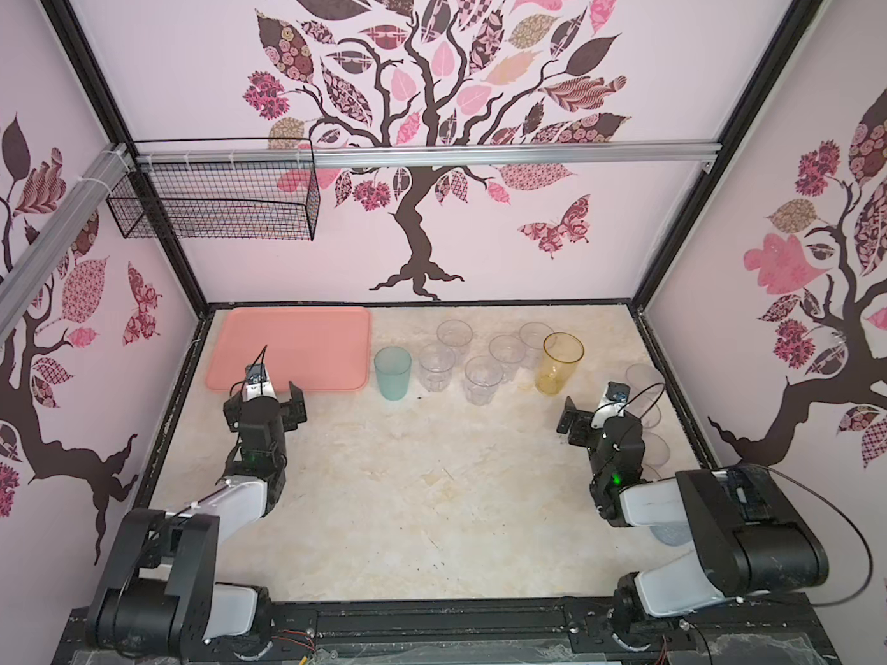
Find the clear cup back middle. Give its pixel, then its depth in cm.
(508, 350), 108.3 cm
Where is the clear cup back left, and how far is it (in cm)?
(453, 334), 111.1 cm
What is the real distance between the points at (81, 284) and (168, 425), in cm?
38.3
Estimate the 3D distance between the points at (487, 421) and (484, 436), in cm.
3.6
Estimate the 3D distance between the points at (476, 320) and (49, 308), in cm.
88.8
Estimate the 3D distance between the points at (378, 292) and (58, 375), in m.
0.724
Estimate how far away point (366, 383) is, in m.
1.061
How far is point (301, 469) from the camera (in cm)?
94.4
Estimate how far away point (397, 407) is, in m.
1.031
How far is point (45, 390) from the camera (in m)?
0.734
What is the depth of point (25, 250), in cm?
68.9
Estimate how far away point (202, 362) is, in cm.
111.8
